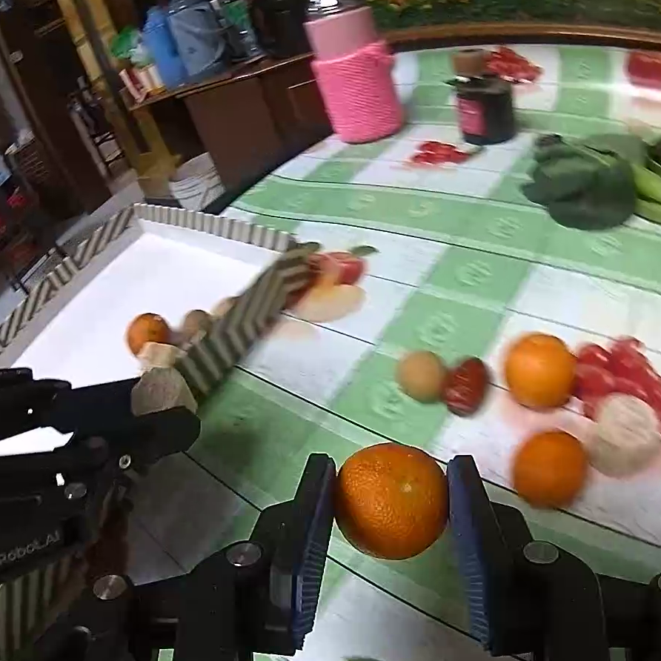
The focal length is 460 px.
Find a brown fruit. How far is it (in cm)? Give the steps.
Location: (464, 393)
Opposite edges: (457, 414), (474, 357)
Size in the image = sqrt((474 - 457)**2 + (414 - 357)**2) = 59 px
Physical size ~ 2.7 cm
Distance = focal length * physical size / size in the image = 460 * 2.7 / 59 = 21.1 cm
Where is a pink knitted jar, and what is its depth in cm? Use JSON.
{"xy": [357, 89], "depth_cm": 40.2}
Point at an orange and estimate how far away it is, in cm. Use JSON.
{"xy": [390, 500], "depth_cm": 10.6}
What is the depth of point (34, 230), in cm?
246.0
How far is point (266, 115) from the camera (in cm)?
131.6
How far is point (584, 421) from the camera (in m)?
0.188
